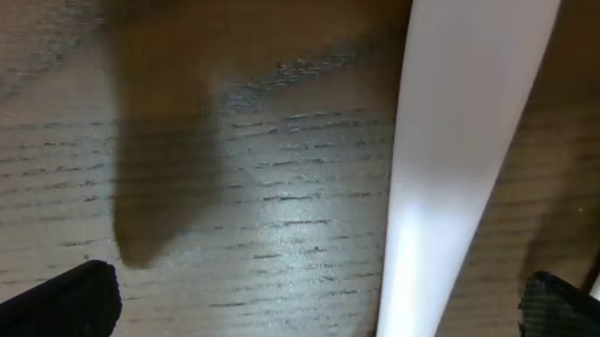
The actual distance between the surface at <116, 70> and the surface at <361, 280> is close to 69mm.
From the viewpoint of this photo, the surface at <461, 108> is 77mm away.
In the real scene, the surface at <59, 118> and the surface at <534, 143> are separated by 92mm, point to point.
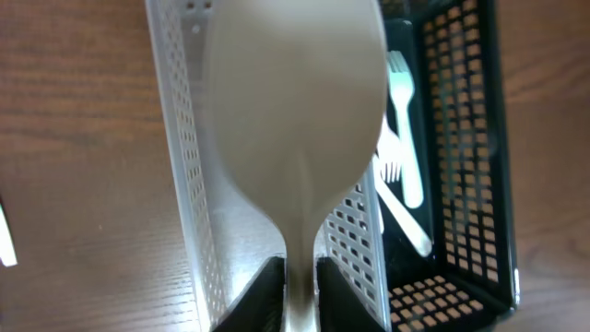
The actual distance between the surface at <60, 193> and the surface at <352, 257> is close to 240mm.
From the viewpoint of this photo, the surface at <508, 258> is 245mm away.
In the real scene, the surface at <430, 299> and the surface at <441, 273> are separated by 41mm, point to point.
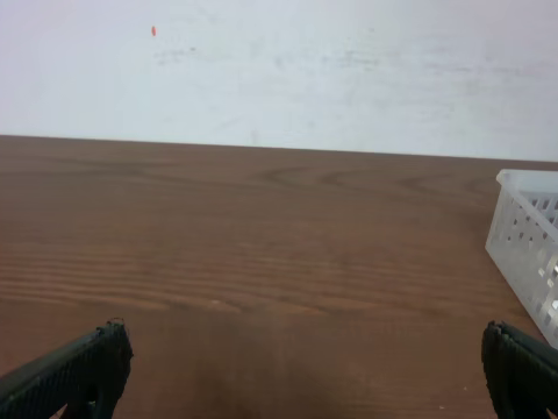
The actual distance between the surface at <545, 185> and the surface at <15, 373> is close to 435mm.
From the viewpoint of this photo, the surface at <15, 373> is 70mm away.
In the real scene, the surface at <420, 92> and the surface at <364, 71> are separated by 91mm, point to point.
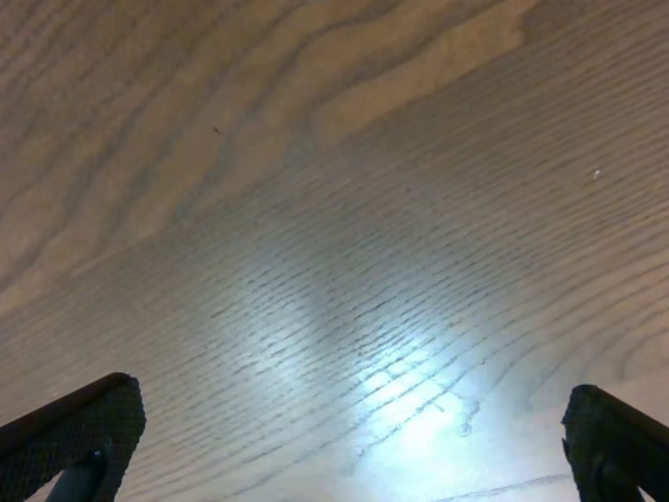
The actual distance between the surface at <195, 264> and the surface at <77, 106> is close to 91mm.
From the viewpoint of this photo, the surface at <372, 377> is 246mm away.
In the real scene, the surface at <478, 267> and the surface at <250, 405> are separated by 149mm, point to point.
